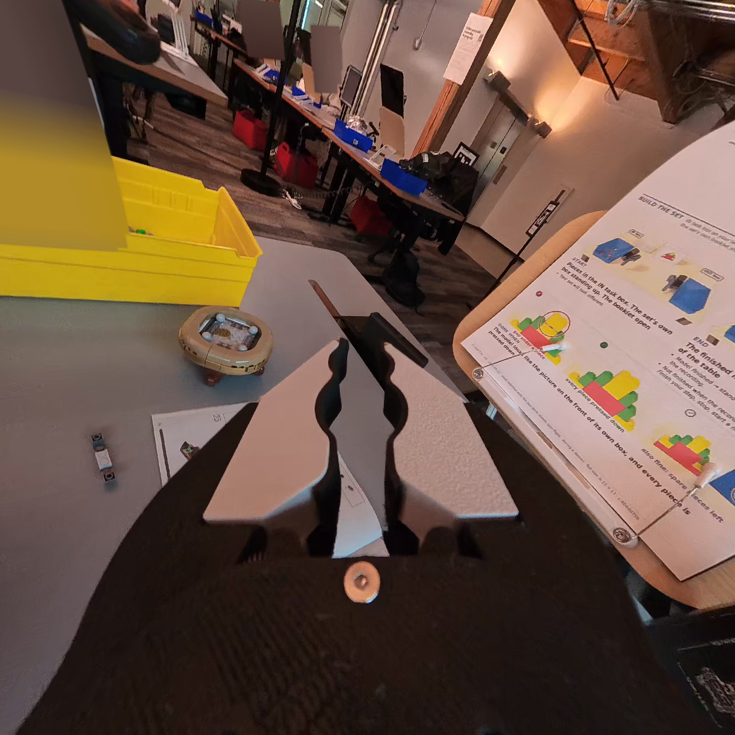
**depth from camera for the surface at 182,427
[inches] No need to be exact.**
12in

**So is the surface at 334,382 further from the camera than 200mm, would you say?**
no

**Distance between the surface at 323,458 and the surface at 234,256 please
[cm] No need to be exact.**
41cm

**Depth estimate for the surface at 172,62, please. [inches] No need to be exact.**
50in

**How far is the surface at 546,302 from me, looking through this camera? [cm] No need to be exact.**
35cm

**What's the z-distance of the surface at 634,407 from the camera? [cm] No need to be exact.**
29cm

